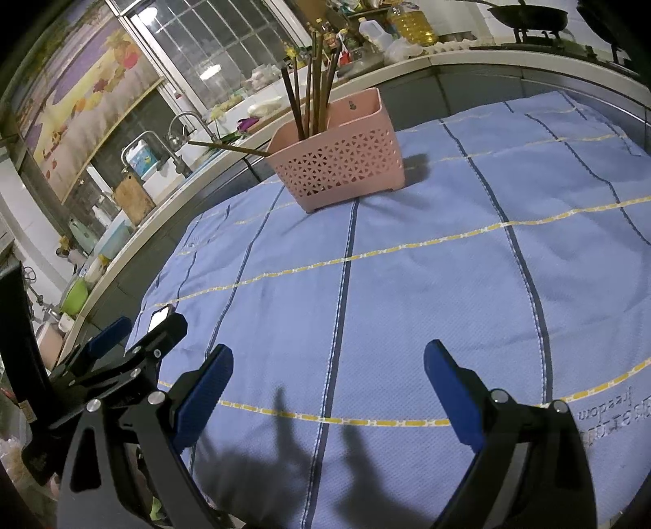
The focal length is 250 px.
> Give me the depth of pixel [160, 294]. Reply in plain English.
The camera sees pixel [160, 294] at a depth of 0.446 m.
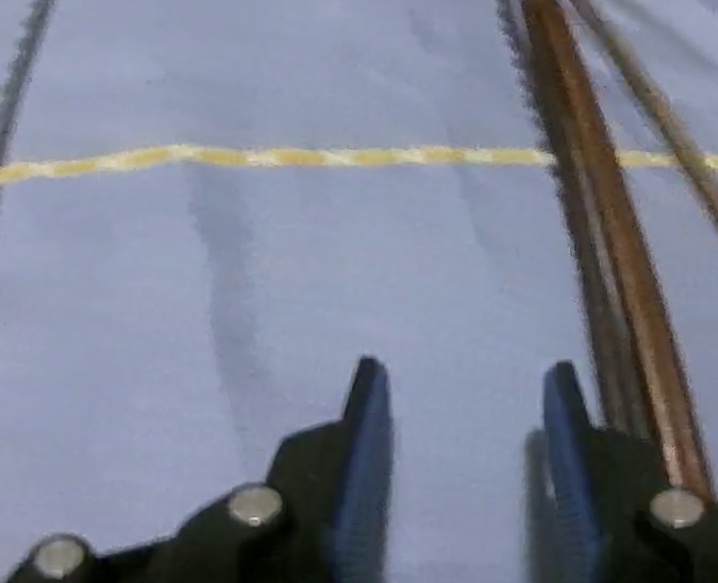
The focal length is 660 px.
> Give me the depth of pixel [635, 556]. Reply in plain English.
The camera sees pixel [635, 556] at a depth of 0.072 m.
